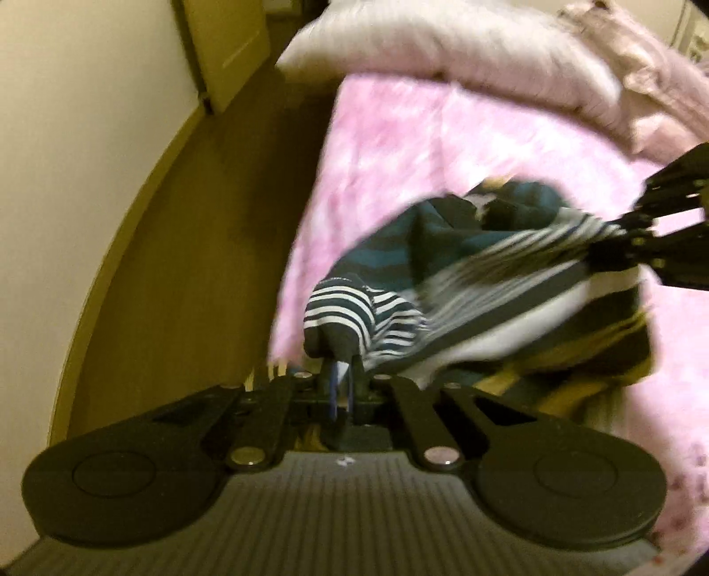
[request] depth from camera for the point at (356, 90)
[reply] 42.3 centimetres
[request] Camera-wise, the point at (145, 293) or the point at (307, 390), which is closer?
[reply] the point at (307, 390)
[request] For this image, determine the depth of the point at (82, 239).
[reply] 71.7 centimetres
